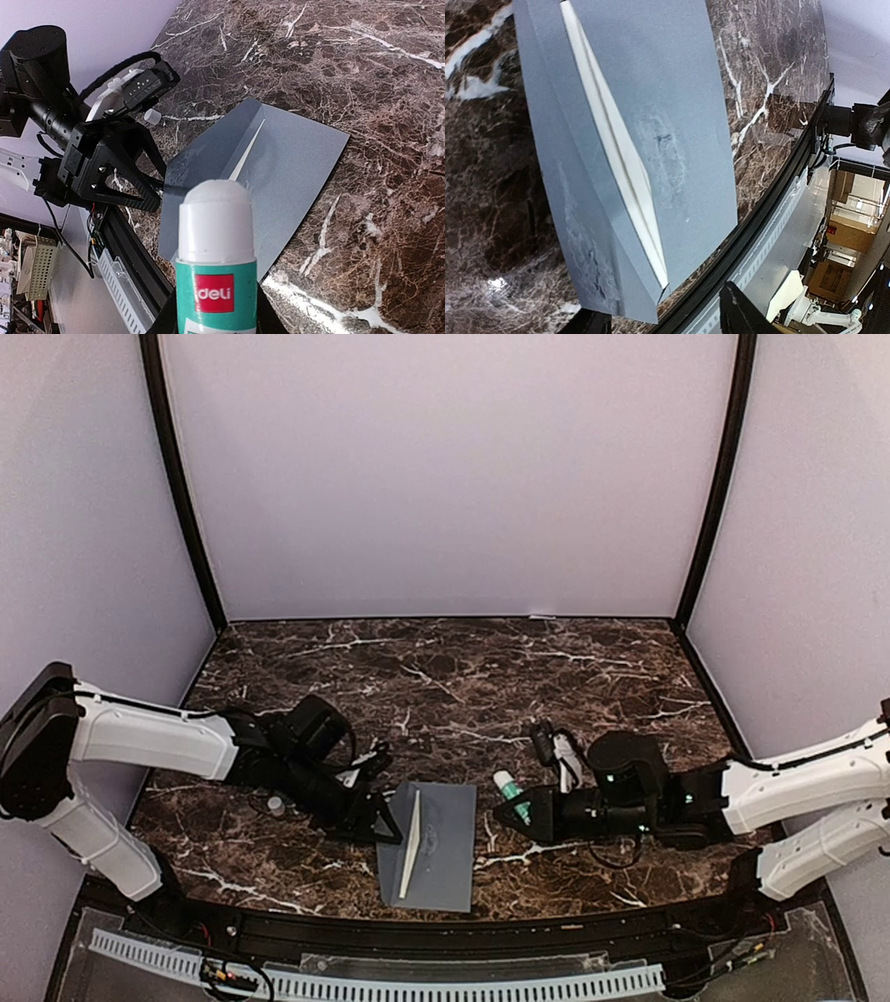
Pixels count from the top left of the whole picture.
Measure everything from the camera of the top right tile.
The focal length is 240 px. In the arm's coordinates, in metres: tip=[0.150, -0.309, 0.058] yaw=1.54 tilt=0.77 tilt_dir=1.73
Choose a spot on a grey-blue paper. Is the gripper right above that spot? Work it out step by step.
Grey-blue paper: pixel (667, 76)
Where the gripper would land: (617, 256)
Gap right in the image ≈ 0.045 m
Gap up in the image ≈ 0.090 m
Image right, in the arm's axes = (cos(yaw), sin(yaw)) = (cos(1.54), sin(1.54)) = (0.031, 1.000)
Image up, in the arm's axes = (-sin(yaw), cos(yaw)) = (-1.000, 0.031)
Move = gap right × image right + gap up × image up = 0.045 × (0.031, 1.000) + 0.090 × (-1.000, 0.031) = (-0.089, 0.048) m
New position = tip + move = (0.150, -0.309) + (-0.089, 0.048) = (0.061, -0.261) m
Distance to move = √((-0.089)² + 0.048²) = 0.101 m
Lined up (within 0.02 m)? 0.101 ≥ 0.02, so no
